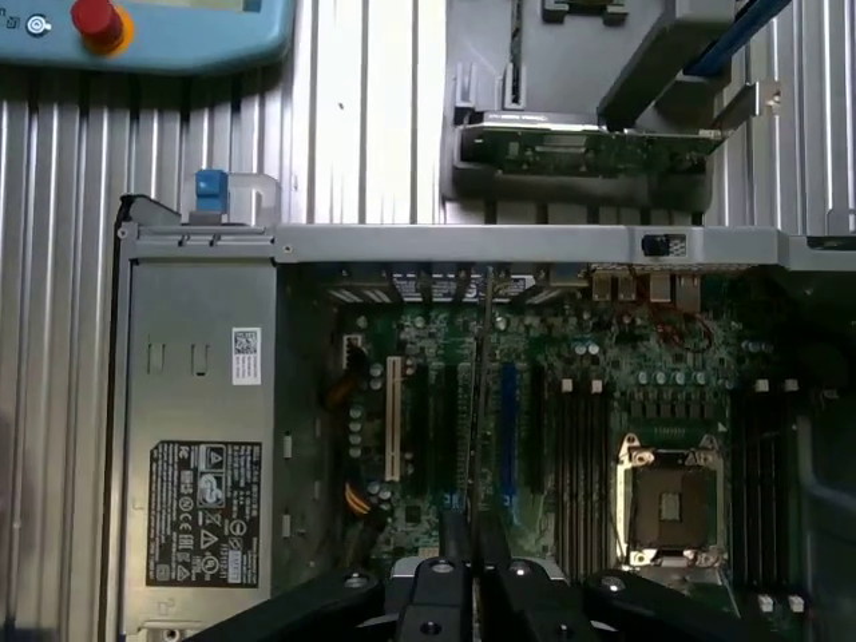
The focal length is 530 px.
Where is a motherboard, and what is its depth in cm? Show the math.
Position in the image: (631, 442)
Edge pixels: (346, 455), (791, 453)
Span in the image = √((791 - 346)² + (455 - 453)²) = 445 px
True span ≈ 31.9 cm
Depth = focal length × true span / span in the image = 530 × 31.9 / 445 = 38.0 cm
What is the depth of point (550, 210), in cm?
40.7
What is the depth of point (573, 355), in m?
0.382
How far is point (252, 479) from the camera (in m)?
0.233
